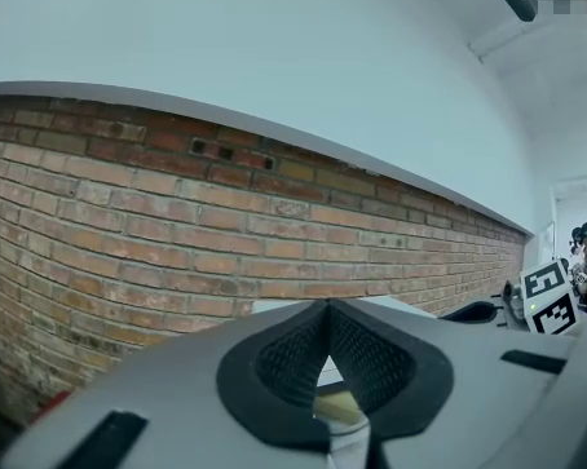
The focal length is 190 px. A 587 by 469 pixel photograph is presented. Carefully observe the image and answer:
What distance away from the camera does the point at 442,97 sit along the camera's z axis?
594 mm

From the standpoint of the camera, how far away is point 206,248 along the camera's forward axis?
50.4cm

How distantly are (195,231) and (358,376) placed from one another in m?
0.507

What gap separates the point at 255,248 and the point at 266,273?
0.252ft

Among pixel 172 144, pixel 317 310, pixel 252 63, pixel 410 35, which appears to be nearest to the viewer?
pixel 317 310

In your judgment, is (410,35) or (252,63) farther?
(410,35)

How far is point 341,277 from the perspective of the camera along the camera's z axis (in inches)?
24.78

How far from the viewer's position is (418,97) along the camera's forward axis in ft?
1.764

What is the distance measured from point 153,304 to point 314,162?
0.613 metres

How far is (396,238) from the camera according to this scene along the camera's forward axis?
2.286ft

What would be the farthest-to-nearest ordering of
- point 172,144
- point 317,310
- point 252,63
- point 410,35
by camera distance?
point 410,35 > point 172,144 > point 252,63 > point 317,310

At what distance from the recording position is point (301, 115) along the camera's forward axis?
409 mm

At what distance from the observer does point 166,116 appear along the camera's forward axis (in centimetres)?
44.0

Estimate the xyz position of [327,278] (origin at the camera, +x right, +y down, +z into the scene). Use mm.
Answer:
(106, 141, 613)

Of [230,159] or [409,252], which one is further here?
[409,252]

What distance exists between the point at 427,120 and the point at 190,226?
871 mm

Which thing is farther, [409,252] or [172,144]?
[409,252]

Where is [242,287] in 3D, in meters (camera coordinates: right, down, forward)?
(-0.141, 0.146, 0.537)

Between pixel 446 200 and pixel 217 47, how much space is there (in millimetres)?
1121

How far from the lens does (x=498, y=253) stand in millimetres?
1111

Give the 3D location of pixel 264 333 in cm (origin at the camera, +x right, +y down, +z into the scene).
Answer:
(-1.2, 3.9, 7.4)

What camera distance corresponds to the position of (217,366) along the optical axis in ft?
0.185

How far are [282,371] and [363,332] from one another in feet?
0.117
